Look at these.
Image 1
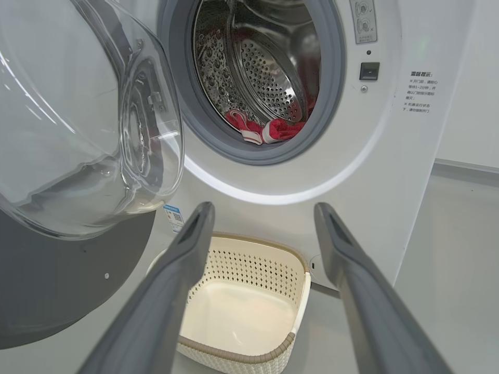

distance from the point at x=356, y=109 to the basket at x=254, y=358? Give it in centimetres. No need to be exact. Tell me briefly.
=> About 37 cm, straight-line.
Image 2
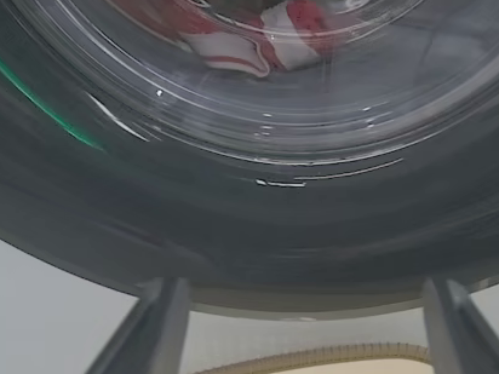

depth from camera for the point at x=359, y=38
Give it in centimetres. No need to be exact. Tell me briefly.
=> Looks like 36 cm.
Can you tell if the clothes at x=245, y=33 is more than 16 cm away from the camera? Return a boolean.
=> true
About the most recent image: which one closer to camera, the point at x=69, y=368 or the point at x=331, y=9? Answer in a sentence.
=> The point at x=331, y=9 sits closer.
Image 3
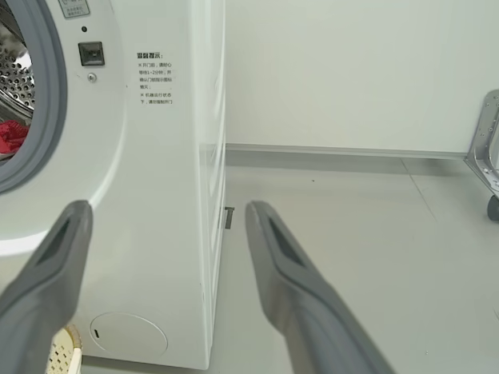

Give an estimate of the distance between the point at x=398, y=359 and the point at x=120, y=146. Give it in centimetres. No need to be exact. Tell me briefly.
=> 51 cm or so.
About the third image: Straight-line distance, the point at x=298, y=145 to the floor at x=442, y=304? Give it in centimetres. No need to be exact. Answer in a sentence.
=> I'd say 46 cm.
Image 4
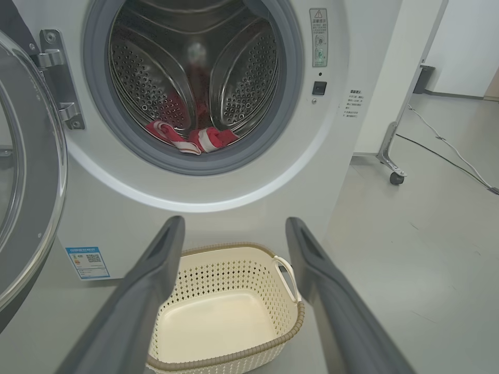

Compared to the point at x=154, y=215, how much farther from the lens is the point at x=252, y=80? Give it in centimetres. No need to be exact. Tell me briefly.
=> Something like 22 cm.
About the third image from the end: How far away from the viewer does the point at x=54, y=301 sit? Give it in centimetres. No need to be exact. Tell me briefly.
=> 39 cm, roughly.
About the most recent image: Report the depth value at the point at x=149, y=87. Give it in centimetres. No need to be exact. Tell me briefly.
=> Somewhere near 67 cm.
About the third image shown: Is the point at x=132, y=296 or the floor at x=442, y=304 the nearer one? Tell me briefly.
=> Should be the point at x=132, y=296.
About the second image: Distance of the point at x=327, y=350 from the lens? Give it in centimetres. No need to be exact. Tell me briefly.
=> About 41 cm.
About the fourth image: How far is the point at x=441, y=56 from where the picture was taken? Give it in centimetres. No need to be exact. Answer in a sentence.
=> The camera is 264 cm from the point at x=441, y=56.
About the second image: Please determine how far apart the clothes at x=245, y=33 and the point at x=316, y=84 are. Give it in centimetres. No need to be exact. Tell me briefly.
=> Approximately 6 cm.
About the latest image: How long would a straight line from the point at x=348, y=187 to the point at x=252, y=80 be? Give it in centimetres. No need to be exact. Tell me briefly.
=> Around 62 cm.
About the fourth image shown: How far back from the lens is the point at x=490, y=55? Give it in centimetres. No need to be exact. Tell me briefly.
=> Looks like 269 cm.
